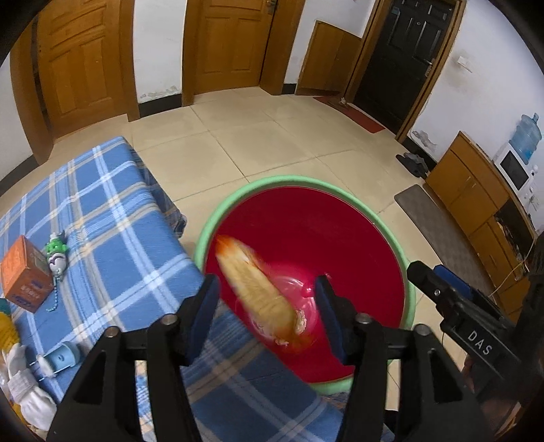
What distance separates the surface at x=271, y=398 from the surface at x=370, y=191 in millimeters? 1258 millimetres
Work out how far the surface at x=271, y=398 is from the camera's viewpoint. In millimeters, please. 106 millimetres
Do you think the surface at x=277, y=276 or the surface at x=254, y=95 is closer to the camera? the surface at x=277, y=276
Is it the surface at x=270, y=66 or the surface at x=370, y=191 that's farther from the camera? the surface at x=270, y=66
